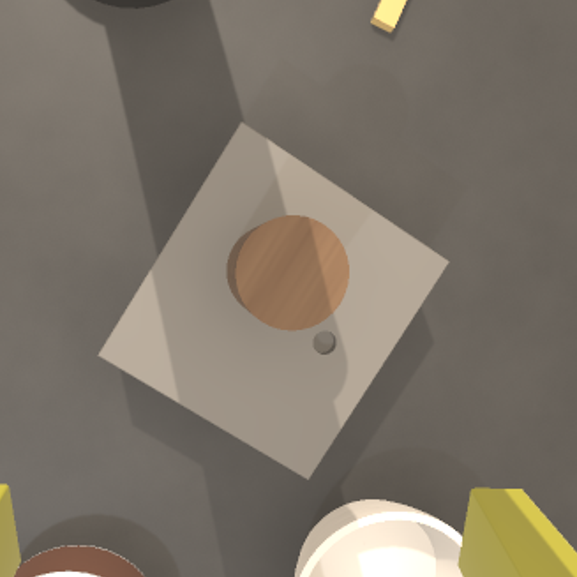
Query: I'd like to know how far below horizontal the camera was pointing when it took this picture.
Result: 80 degrees
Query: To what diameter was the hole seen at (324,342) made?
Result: 1 cm
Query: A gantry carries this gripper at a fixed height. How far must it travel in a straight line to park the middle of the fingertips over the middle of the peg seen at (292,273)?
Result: 4 cm
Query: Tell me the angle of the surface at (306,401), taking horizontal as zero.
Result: 0 degrees
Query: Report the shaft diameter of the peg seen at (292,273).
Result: 4 cm
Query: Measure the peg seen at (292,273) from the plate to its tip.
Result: 5 cm
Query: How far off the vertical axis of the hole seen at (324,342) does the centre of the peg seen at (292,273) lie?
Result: 4 cm
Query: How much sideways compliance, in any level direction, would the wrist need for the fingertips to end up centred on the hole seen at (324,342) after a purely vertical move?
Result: 5 cm
